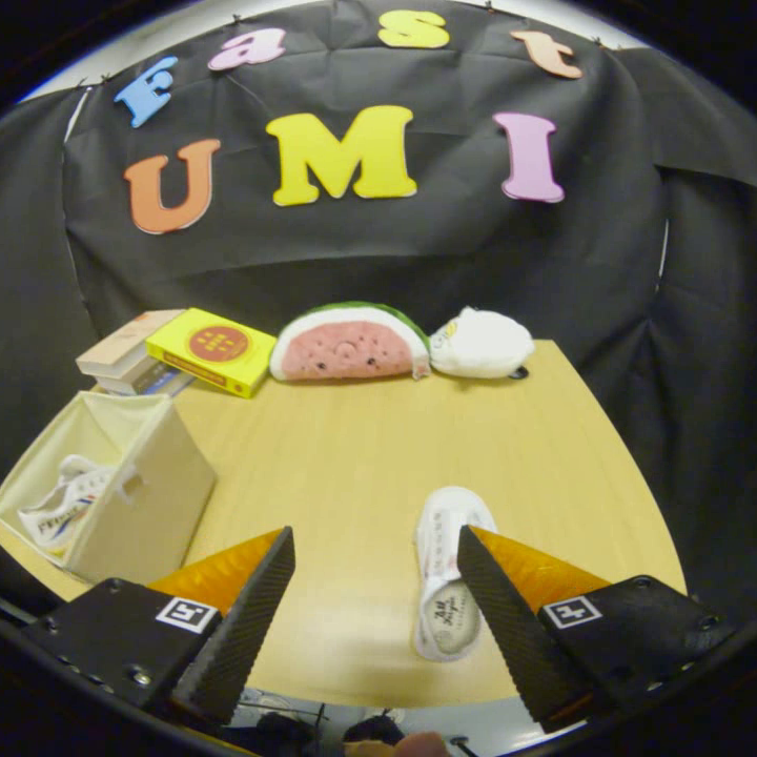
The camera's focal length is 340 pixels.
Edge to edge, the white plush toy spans 20 centimetres.
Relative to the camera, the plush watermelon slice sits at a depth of 60 centimetres.
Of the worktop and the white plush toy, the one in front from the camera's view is the worktop.
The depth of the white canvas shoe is 23 centimetres.
